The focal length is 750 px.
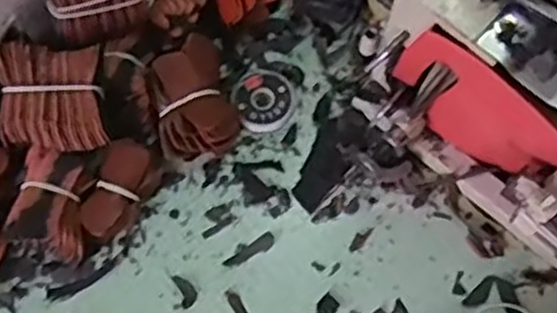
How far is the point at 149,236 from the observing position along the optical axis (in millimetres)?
565

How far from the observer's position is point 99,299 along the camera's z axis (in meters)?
0.545

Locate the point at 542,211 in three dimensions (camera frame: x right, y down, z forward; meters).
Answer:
(0.175, 0.037, 0.498)

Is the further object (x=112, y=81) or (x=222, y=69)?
(x=222, y=69)

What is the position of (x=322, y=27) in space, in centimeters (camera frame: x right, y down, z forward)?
(3.6, -10.5, 62.8)

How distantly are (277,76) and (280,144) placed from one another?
55mm

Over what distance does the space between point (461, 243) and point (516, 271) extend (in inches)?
1.78

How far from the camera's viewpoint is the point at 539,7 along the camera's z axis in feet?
1.521

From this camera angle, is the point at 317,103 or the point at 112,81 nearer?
the point at 112,81

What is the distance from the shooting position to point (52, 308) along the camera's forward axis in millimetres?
541

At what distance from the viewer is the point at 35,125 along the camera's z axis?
52.4 cm

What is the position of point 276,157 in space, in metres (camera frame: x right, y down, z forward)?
(-0.002, 0.002, 0.590)

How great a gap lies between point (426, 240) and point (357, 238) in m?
0.053

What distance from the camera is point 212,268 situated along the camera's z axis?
21.95 inches

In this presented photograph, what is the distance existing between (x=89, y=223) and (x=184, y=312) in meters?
0.096

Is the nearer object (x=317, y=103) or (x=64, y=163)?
(x=64, y=163)

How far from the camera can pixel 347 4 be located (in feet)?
1.972

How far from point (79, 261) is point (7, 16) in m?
0.185

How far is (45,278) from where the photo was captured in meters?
0.548

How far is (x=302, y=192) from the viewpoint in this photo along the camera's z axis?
22.82 inches
